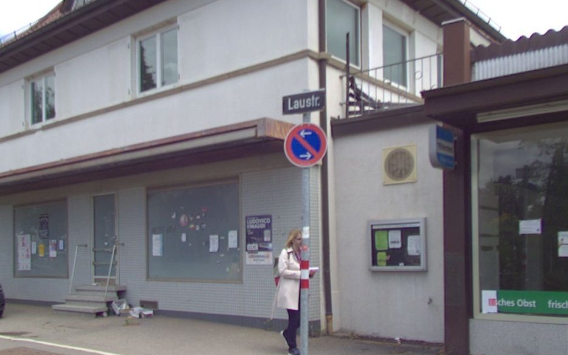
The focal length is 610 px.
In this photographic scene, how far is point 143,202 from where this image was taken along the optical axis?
12.5m

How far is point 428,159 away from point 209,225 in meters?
4.08

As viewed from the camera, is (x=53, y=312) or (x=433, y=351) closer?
(x=433, y=351)

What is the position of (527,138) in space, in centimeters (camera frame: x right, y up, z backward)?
(326, 48, -869)

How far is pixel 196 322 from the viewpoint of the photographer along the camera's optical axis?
11.0 m

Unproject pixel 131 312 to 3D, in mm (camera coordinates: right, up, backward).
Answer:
(-3109, -2648, -11949)

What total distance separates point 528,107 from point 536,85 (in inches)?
20.0

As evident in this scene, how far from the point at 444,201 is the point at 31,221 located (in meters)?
10.6

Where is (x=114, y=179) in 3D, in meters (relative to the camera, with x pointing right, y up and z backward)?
(-3.70, -0.04, -12.96)

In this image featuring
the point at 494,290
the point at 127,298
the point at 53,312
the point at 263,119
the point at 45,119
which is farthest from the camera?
the point at 45,119

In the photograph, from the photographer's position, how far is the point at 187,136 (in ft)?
39.1

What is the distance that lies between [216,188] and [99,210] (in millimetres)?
3783

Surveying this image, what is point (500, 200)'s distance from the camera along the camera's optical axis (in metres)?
9.54

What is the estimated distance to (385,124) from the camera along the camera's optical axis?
10039 mm

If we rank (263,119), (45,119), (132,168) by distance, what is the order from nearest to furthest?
(263,119), (132,168), (45,119)

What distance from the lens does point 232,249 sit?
10891 millimetres

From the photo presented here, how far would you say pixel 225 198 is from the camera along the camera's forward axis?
437 inches

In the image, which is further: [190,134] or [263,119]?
[190,134]

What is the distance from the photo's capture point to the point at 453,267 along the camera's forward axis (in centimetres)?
839

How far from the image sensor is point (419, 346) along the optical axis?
349 inches

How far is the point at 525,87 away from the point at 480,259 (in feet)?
7.80

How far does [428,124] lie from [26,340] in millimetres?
7274

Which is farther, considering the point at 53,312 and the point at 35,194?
the point at 35,194
